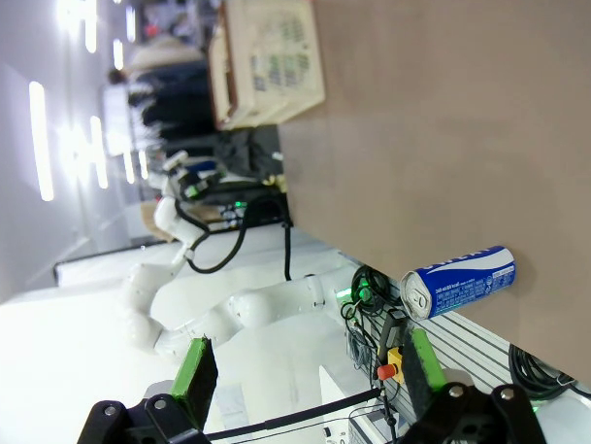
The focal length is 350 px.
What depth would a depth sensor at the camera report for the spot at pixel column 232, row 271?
approx. 1.77 metres
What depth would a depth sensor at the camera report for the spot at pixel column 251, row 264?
approx. 1.79 metres
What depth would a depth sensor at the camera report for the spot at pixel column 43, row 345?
approx. 1.63 metres
